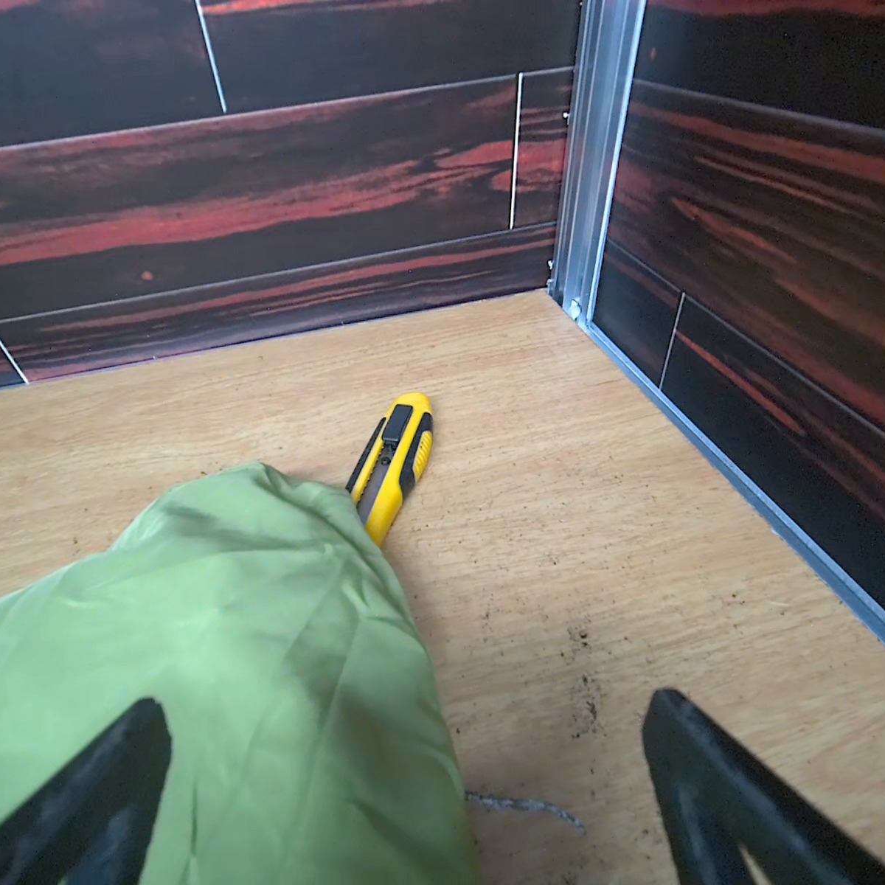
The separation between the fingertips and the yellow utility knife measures 18.5 centimeters.
